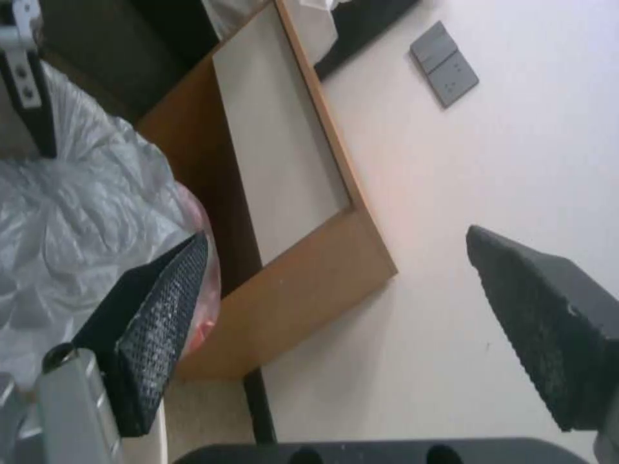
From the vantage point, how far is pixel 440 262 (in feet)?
2.22

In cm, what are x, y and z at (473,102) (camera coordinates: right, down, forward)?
(38.5, -23.0, 73.3)

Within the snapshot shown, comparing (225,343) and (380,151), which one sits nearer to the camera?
(225,343)

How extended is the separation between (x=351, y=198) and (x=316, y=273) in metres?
0.14

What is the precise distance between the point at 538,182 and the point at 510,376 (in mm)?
304

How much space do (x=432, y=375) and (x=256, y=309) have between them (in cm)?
37.1

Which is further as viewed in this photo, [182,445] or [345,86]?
[345,86]

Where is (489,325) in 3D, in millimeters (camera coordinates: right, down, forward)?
(350, 137, 610)

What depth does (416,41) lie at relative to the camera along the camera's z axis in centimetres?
82.2

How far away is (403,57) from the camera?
32.60 inches

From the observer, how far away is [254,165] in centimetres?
51.5

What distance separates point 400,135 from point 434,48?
0.20 metres

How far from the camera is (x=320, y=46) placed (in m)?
0.82

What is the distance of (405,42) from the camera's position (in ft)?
2.74

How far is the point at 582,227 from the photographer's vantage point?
0.59m

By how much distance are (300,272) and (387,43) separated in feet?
1.99

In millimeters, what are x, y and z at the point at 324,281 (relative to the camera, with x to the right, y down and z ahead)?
(26, 66, 559)

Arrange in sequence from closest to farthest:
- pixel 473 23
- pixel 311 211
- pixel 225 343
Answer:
1. pixel 311 211
2. pixel 225 343
3. pixel 473 23

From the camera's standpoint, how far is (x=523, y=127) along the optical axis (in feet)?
2.23

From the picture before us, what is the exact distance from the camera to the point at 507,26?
743mm

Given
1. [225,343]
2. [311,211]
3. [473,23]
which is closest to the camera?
[311,211]

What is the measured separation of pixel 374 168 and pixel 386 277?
22.0 centimetres

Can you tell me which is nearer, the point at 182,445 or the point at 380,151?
the point at 182,445
